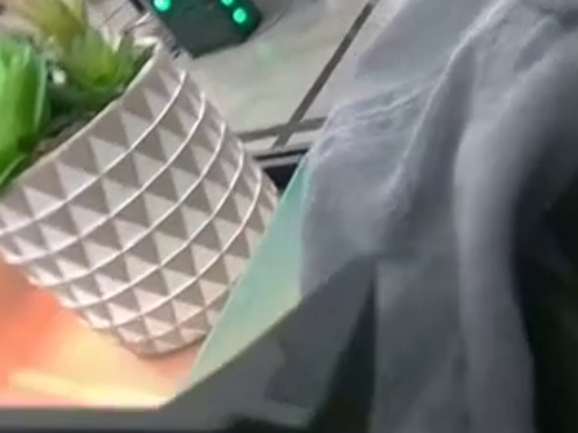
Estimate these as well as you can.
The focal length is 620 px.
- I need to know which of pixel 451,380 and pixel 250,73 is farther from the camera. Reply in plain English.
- Pixel 250,73 is the more distant one.
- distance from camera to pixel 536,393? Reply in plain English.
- 87 millimetres.
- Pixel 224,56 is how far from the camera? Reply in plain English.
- Maybe 3530 millimetres.
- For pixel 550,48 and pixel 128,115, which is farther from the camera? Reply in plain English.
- Pixel 128,115, it's more distant.
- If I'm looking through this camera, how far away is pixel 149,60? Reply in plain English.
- The depth is 307 millimetres.
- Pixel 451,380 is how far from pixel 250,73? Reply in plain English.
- They're about 3102 millimetres apart.
